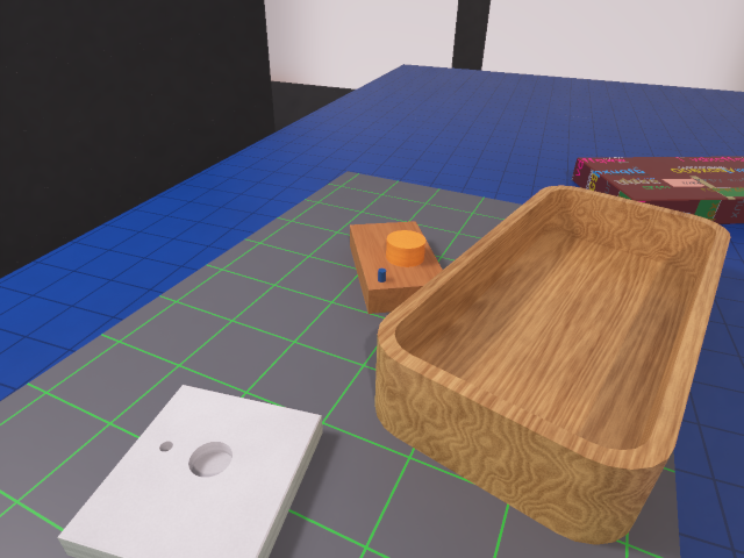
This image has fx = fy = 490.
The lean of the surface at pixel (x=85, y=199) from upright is 0 deg.
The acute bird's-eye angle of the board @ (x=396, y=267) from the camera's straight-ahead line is 10 deg.
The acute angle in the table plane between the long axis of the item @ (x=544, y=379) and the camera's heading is 36 deg.
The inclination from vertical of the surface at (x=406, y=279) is 90 deg.
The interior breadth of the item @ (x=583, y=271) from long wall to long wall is 0.09m.
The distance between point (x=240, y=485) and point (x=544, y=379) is 0.13m.
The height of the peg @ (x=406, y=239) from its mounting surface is 0.01m.
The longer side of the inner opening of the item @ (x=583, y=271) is 0.19m.
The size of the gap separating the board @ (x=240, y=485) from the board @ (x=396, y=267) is 0.08m.
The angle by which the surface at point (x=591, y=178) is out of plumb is 1 deg.
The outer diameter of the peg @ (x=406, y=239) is 0.02m.
